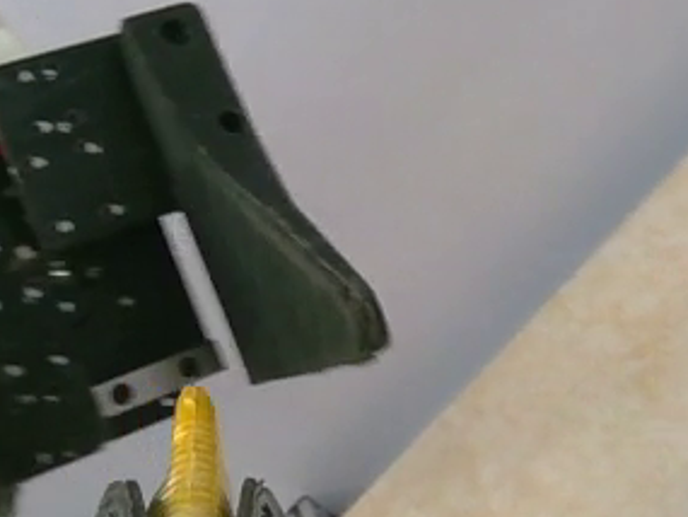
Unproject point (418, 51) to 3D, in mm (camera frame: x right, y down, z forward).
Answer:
(54, -153, 746)

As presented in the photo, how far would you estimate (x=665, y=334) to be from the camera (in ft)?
2.242

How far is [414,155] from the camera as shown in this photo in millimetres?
774

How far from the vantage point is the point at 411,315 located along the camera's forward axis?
32.50 inches

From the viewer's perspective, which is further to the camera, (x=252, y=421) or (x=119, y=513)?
(x=252, y=421)

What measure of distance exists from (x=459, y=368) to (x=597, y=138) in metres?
0.223

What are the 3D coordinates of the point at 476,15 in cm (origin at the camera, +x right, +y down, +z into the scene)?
(9.6, -17.9, 75.0)

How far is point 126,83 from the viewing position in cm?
25.2

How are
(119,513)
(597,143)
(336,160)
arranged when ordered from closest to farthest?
(119,513) → (336,160) → (597,143)

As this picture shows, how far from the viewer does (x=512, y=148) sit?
79.7cm

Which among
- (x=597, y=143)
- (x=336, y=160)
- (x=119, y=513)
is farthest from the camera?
(x=597, y=143)

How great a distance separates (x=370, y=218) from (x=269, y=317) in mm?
569

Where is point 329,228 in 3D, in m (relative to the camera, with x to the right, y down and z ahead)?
(-0.013, -0.023, 0.774)

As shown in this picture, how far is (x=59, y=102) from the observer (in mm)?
243

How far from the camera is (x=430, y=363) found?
848 mm

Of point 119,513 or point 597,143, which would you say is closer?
point 119,513

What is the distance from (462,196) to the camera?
2.623 ft

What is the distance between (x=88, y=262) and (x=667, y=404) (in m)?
0.497

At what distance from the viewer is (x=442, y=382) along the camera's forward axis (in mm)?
858

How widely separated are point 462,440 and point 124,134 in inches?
22.21

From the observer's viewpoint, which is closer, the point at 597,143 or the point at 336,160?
the point at 336,160

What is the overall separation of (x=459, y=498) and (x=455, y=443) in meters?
0.056

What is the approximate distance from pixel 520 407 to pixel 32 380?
0.560 meters
